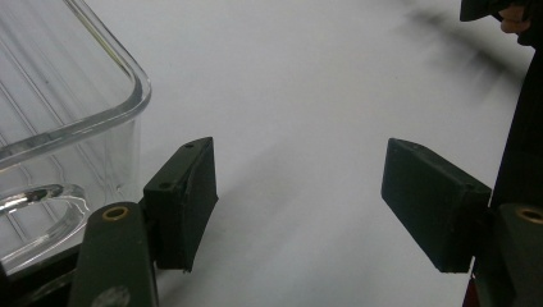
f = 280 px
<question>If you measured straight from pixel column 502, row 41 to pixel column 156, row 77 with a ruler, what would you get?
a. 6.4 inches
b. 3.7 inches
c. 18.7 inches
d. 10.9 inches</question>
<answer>c</answer>
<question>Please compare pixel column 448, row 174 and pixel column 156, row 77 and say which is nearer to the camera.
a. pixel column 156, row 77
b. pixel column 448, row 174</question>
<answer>b</answer>
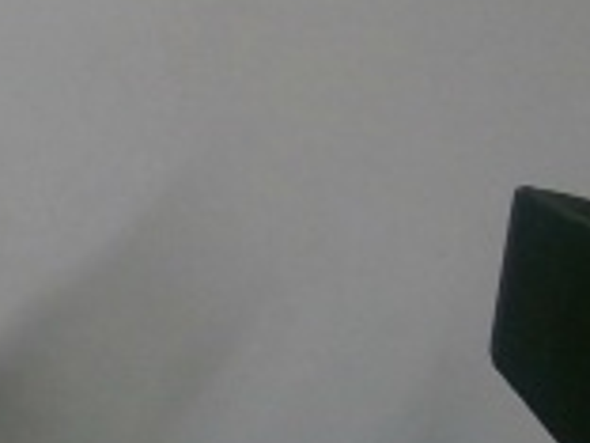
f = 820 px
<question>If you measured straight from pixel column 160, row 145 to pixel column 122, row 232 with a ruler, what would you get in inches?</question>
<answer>0.9 inches</answer>
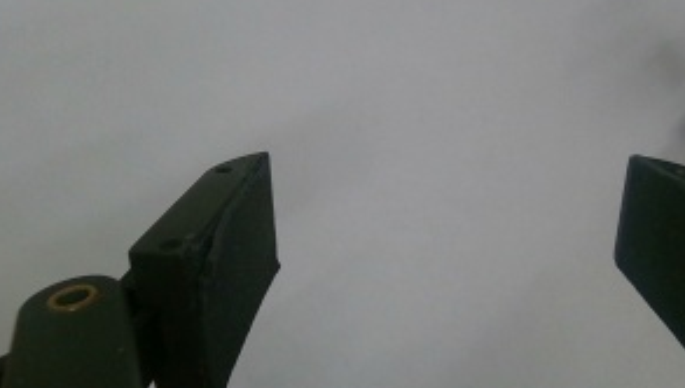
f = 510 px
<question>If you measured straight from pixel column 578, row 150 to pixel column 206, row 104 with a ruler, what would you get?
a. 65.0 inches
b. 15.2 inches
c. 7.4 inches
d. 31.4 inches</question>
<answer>c</answer>
